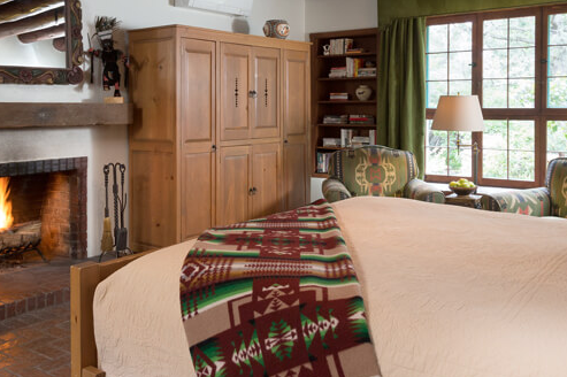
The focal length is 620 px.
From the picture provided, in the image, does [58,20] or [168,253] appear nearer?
[168,253]

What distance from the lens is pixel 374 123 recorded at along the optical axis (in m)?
6.59

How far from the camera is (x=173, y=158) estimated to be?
15.7 feet

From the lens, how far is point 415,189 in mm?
5166

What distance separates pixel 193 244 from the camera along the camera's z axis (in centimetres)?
226

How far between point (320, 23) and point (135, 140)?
9.16ft

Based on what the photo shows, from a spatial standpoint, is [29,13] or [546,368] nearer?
[546,368]

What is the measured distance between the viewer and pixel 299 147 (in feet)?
20.3

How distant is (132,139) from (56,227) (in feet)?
3.04

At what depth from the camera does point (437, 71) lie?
6237 mm

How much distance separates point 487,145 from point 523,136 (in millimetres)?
342

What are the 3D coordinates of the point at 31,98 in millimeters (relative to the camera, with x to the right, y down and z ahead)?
(-1822, -652, 4350)

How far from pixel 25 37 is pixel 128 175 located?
1.40 meters

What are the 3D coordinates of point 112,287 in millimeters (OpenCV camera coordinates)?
(-578, 335, 2078)

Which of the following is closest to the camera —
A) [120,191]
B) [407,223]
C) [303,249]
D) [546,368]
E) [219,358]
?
[546,368]

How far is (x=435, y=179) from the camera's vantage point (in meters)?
6.38

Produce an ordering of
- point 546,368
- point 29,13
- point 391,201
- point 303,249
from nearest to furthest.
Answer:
point 546,368, point 303,249, point 391,201, point 29,13

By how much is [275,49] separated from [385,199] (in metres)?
2.80

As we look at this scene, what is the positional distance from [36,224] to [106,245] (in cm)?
62

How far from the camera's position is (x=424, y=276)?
6.20 ft

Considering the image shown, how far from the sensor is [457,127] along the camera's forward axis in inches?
190

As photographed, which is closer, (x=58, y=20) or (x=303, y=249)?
(x=303, y=249)

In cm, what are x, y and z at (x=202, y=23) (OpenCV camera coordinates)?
(-75, -154, 568)
